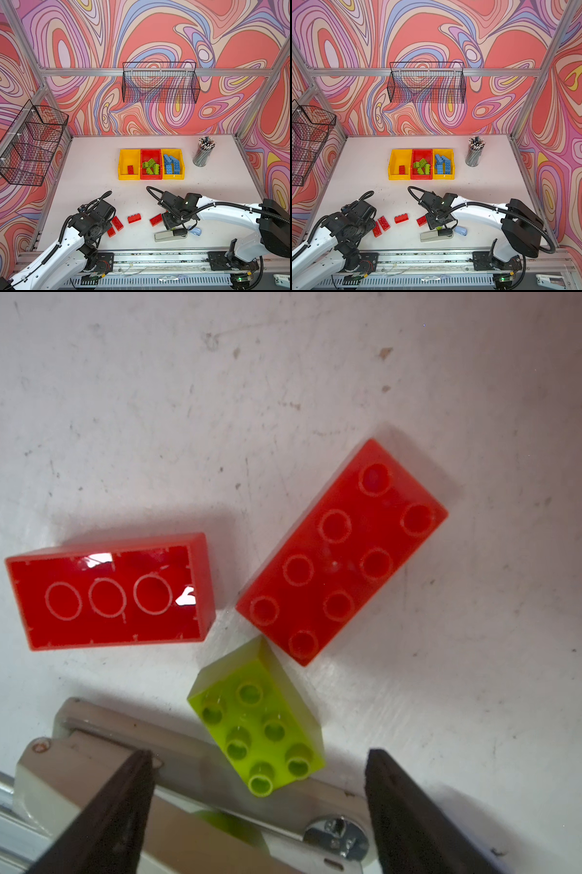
What move in the gripper's own frame would carry the fingertips to the hollow-side-up red brick at [109, 594]?
=> left: 4.8 cm, up: 3.5 cm, forward: 3.4 cm
Give me the in-plane correction for aiming the gripper at the studs-up red brick at [342, 555].
=> right: 2.8 cm, up: 4.9 cm
What's the along-axis gap between the gripper tips and the grey stapler at [70, 775]?
=> about 1.7 cm
Determine the lateral and vertical displacement of the end effector required to align it with the grey stapler at [70, 775] in the end effector's frame.
=> left: 6.8 cm, down: 2.7 cm
The distance from the gripper fingertips to the lime green brick at [257, 720] is what?
=> about 2.3 cm
